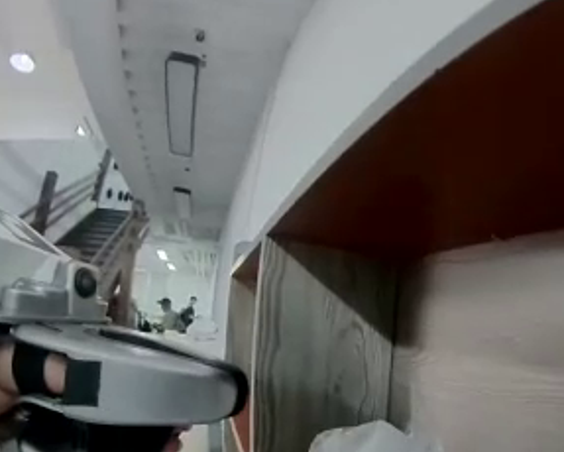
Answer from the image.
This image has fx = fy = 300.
I'd like the distance from the camera to the spot at pixel (563, 217). Roughly is fine.
0.12 m or so.
Estimate the depth separation of the spot at pixel (234, 337) relative to the spot at pixel (531, 158). Roughly is fine.
Roughly 0.42 m.
Of the two, the spot at pixel (543, 201) and the spot at pixel (509, 109), which one is farther back?
The spot at pixel (543, 201) is more distant.
distance from camera to the spot at pixel (342, 65)? Roughly is fine.
I'd estimate 0.67 m.
I'd like the distance from the camera to the spot at pixel (168, 368). Roughly is fine.
I'd estimate 0.12 m.
